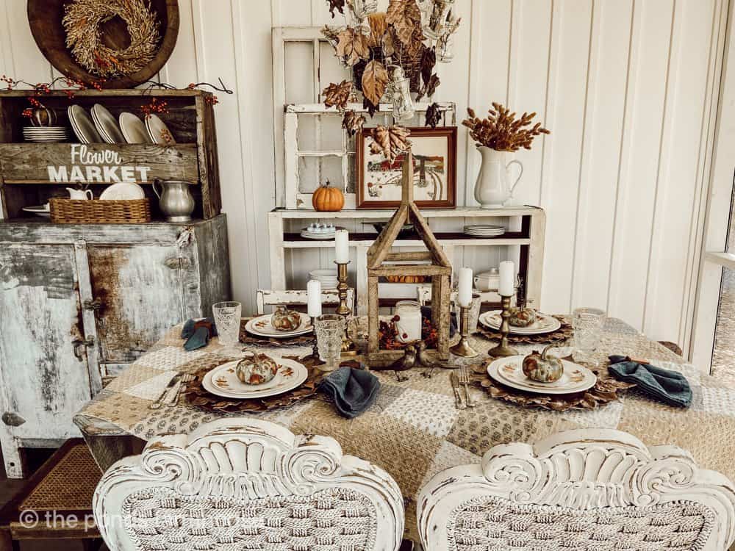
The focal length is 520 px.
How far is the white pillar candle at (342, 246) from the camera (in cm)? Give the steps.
Edges: (342, 229), (342, 264)
Physical span ≈ 11.0 cm
Apparent span = 264 - 229 = 35 px
Distance from the camera = focal length × physical span / apparent span = 520 × 11.0 / 35 = 163.4 cm
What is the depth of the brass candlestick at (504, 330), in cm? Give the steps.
Edges: (501, 296), (507, 356)
Physical span ≈ 18.1 cm
Apparent span = √((507 - 501)² + (356 - 296)²) = 60 px
Distance from the camera = focal length × physical span / apparent span = 520 × 18.1 / 60 = 156.9 cm
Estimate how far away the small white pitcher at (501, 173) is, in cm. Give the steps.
Edges: (486, 146), (486, 207)
Physical span ≈ 29.9 cm
Apparent span = 207 - 146 = 61 px
Distance from the camera = focal length × physical span / apparent span = 520 × 29.9 / 61 = 254.9 cm
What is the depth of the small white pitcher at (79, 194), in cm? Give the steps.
Edges: (68, 193), (93, 195)
Physical span ≈ 11.5 cm
Apparent span = √((93 - 68)² + (195 - 193)²) = 25 px
Distance from the camera = focal length × physical span / apparent span = 520 × 11.5 / 25 = 239.2 cm
